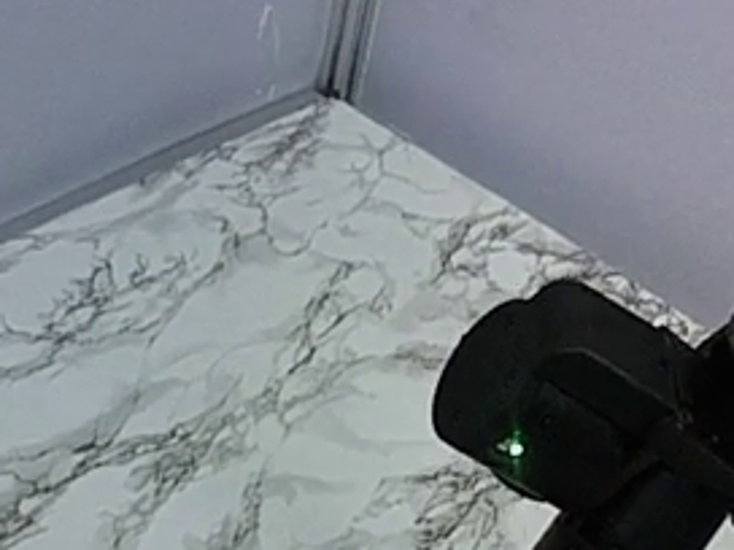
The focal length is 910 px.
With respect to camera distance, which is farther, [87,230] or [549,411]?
[87,230]

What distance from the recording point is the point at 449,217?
29.68 inches

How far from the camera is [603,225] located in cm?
80.2

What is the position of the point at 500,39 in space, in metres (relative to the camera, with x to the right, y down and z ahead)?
(0.121, -0.210, 0.791)

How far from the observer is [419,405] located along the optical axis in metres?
0.588

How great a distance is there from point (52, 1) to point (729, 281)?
582 millimetres

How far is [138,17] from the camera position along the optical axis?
66.3 cm

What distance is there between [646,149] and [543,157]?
0.104 metres

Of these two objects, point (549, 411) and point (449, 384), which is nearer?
point (549, 411)

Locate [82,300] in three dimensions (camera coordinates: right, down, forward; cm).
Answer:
(-19.5, 1.7, 60.5)

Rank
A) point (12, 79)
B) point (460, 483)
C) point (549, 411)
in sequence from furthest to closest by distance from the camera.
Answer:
1. point (12, 79)
2. point (460, 483)
3. point (549, 411)

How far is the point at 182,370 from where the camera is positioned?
1.886ft

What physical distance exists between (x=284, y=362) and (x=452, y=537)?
0.164 m

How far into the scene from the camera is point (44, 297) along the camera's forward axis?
1.962ft

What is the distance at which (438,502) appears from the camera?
0.532m

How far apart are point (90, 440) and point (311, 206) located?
0.287 metres

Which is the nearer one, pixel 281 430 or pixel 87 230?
pixel 281 430

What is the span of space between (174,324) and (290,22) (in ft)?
1.134

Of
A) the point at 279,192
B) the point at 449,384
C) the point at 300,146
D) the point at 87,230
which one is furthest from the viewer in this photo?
the point at 300,146

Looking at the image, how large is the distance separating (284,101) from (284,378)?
352 millimetres

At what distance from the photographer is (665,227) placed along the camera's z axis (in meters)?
0.760

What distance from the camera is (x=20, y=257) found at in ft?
2.048

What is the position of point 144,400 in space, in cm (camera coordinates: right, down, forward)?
(-13.8, 7.8, 55.0)
